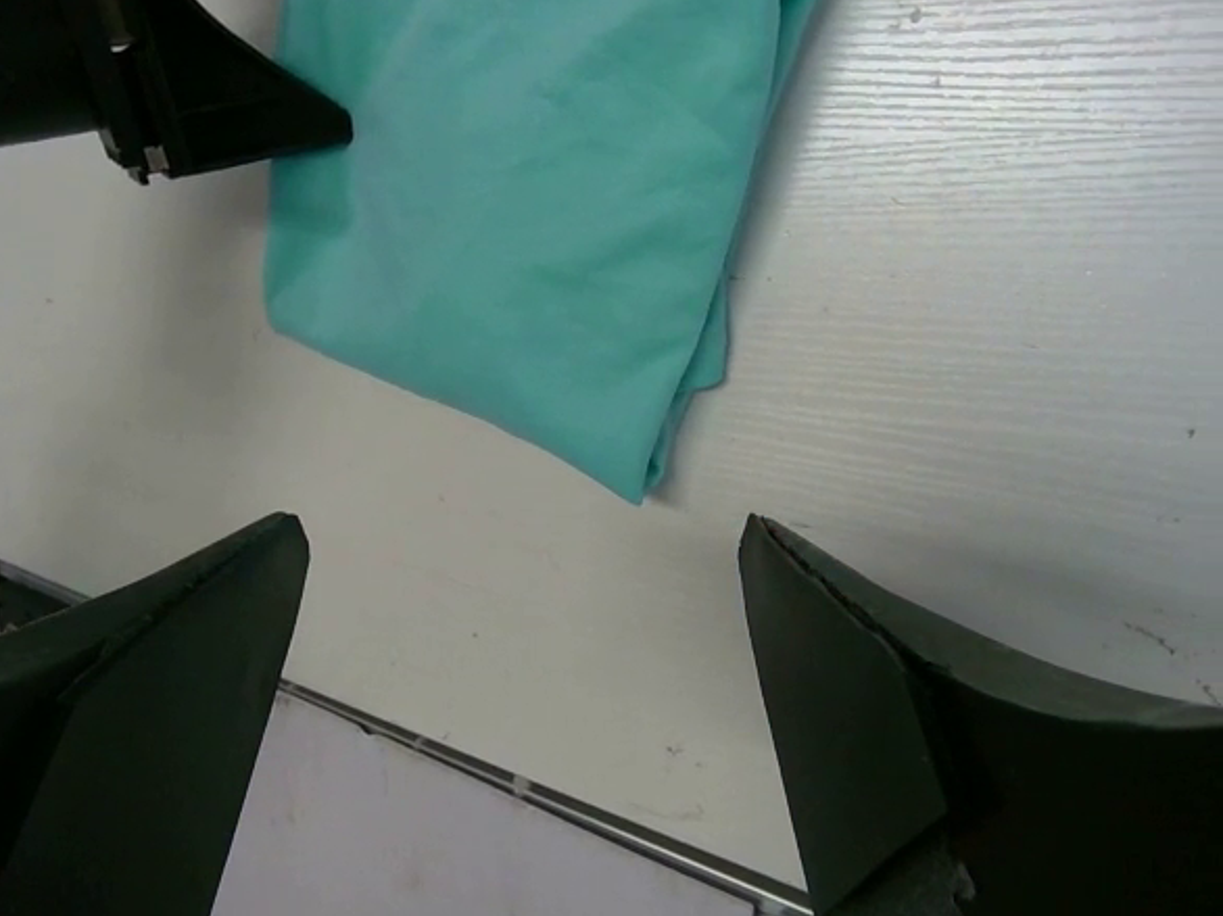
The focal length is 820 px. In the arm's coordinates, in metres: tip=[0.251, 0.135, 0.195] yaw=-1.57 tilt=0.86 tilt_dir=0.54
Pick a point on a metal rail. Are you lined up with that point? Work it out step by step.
Metal rail: at (514, 783)
Where the gripper would land if lowered vertically: (791, 417)
Offset right in the picture ≈ -0.127 m
Offset up in the picture ≈ -0.195 m
Picture right, in the arm's axes = (cos(yaw), sin(yaw)) = (cos(-1.57), sin(-1.57)) = (0.001, -1.000)
Picture up, in the arm's axes = (-sin(yaw), cos(yaw)) = (1.000, 0.001)
Move = offset right × picture right + offset up × picture up = -0.127 × (0.001, -1.000) + (-0.195) × (1.000, 0.001) = (-0.195, 0.127) m
Goal = tip + move = (0.251, 0.135) + (-0.195, 0.127) = (0.056, 0.262) m
Length of the move = √((-0.195)² + 0.127²) = 0.233 m
Lined up (within 0.02 m)? 0.233 ≥ 0.02, so no
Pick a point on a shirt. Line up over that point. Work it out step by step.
Shirt: at (516, 182)
Where the gripper would land if lowered vertically: (791, 417)
Offset right in the picture ≈ -0.109 m
Offset up in the picture ≈ 0.088 m
Picture right, in the arm's axes = (cos(yaw), sin(yaw)) = (cos(-1.57), sin(-1.57)) = (0.001, -1.000)
Picture up, in the arm's axes = (-sin(yaw), cos(yaw)) = (1.000, 0.001)
Move = offset right × picture right + offset up × picture up = -0.109 × (0.001, -1.000) + 0.088 × (1.000, 0.001) = (0.088, 0.109) m
Goal = tip + move = (0.251, 0.135) + (0.088, 0.109) = (0.339, 0.244) m
Length of the move = √(0.088² + 0.109²) = 0.140 m
Lined up before the move (within 0.02 m)? 0.140 ≥ 0.02, so no
